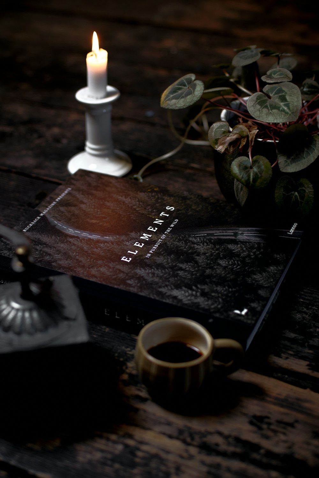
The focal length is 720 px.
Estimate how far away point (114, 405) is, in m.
0.624
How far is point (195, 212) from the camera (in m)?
0.771
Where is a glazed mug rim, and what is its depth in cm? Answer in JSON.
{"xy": [178, 364], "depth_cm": 58.0}
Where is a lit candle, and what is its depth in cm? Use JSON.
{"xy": [97, 69], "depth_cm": 86.4}
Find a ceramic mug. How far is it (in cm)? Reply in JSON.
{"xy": [189, 365], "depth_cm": 57.8}
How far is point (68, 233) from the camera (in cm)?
73.1
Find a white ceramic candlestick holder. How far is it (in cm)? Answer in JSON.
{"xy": [100, 137], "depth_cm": 91.3}
